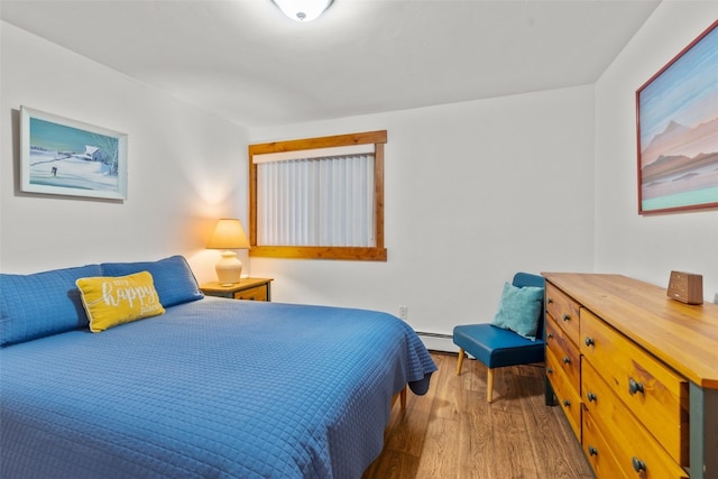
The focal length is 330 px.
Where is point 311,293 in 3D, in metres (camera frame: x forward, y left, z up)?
(3.66, 0.53, -0.60)

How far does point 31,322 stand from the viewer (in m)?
1.65

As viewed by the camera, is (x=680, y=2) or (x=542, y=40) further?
(x=542, y=40)

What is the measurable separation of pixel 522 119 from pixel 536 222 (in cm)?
92

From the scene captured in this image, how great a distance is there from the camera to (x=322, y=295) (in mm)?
3619

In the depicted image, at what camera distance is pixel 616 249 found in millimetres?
2287

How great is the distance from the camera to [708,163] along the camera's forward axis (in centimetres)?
135

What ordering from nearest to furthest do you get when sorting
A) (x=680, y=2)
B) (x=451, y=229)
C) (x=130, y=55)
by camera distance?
(x=680, y=2)
(x=130, y=55)
(x=451, y=229)

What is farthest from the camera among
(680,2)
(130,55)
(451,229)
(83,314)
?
(451,229)

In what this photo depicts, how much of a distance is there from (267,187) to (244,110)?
0.89 metres

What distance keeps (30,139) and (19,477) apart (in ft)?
6.13

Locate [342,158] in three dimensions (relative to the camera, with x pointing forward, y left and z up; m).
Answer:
(3.50, 0.17, 0.86)

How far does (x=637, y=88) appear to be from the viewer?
1.93 meters

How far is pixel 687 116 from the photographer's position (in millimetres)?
1469

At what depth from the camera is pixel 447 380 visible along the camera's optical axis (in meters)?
2.62

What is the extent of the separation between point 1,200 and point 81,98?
846mm

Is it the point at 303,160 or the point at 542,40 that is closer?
the point at 542,40

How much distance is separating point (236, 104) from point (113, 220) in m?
1.49

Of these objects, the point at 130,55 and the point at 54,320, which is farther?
the point at 130,55

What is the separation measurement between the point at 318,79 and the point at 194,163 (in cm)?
148

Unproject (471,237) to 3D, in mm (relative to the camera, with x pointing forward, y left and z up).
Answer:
(3062, -1053, 21)

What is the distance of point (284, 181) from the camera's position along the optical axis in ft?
12.3

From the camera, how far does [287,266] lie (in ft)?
12.4
